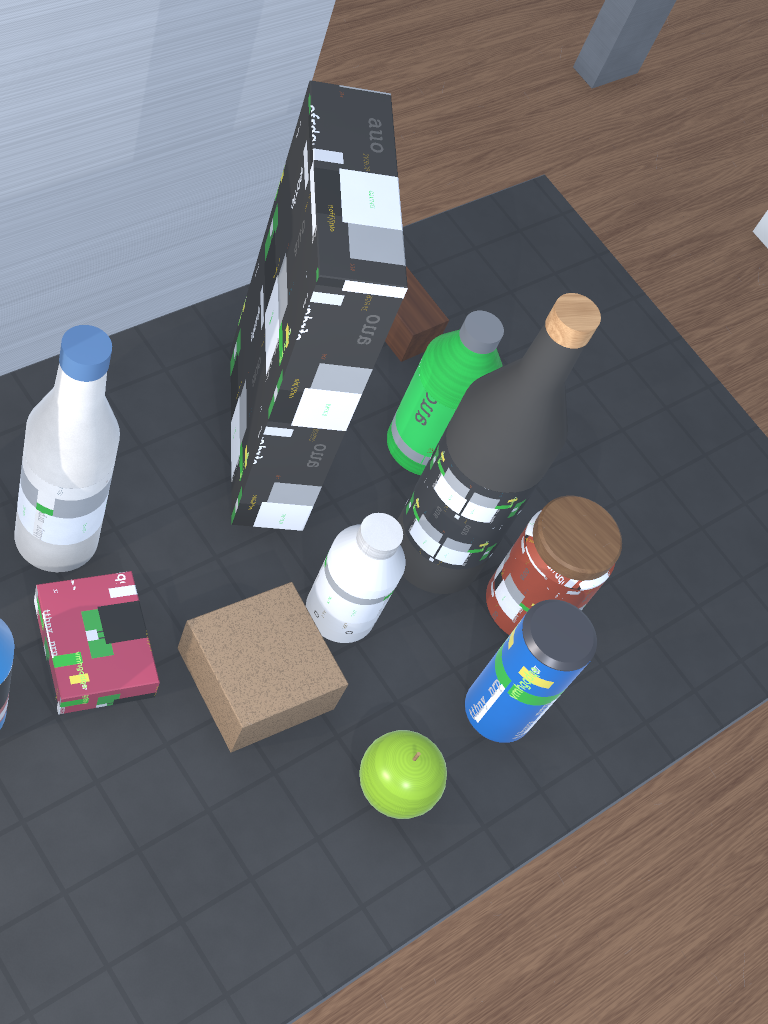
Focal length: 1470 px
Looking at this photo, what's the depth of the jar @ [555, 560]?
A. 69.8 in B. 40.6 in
B

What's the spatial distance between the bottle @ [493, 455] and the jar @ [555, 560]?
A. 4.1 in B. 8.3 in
A

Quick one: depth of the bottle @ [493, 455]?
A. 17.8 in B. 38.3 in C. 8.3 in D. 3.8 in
B

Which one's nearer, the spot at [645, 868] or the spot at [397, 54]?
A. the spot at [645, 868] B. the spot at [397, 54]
A

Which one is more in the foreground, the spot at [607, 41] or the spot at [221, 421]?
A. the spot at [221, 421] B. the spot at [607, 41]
A

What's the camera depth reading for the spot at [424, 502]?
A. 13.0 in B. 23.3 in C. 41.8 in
C

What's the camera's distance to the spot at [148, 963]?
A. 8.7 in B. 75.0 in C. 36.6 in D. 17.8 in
C

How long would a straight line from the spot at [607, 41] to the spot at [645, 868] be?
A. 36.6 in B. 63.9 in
B

